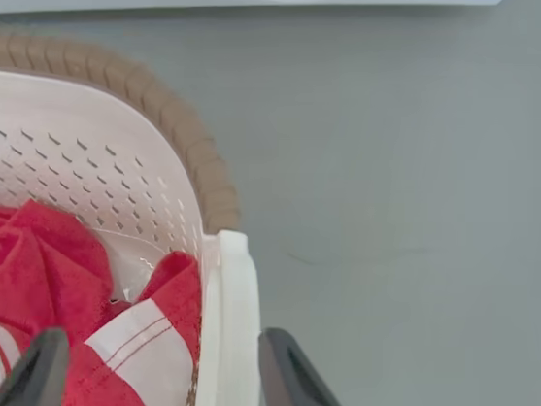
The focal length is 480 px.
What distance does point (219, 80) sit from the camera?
0.281 m

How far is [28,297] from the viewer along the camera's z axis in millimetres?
188

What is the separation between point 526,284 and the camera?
0.862 feet

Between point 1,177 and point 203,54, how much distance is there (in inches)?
5.35

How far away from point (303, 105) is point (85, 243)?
5.49 inches

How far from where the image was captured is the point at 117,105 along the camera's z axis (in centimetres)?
13.8

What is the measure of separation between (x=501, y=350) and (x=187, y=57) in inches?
8.81

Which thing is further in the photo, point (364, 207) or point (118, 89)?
point (364, 207)

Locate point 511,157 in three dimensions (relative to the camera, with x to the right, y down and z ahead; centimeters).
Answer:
(11.7, -2.1, 27.5)

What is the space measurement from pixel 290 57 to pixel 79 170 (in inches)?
5.65

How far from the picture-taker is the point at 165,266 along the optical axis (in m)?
0.199

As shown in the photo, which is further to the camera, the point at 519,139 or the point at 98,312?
the point at 519,139

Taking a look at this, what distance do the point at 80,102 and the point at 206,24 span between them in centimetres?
16.1

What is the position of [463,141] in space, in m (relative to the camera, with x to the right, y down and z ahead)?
(0.095, -0.030, 0.277)

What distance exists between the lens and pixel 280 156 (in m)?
0.273

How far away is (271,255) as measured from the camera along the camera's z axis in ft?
0.857

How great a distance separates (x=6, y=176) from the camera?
0.203 m

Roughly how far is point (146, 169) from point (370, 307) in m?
0.146

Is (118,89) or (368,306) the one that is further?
(368,306)

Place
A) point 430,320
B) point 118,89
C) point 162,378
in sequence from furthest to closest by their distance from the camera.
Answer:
1. point 430,320
2. point 162,378
3. point 118,89

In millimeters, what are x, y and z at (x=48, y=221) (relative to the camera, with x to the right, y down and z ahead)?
(-106, 8, 215)

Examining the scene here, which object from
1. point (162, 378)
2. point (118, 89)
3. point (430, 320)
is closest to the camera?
point (118, 89)

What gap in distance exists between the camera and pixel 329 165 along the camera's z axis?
10.73 inches
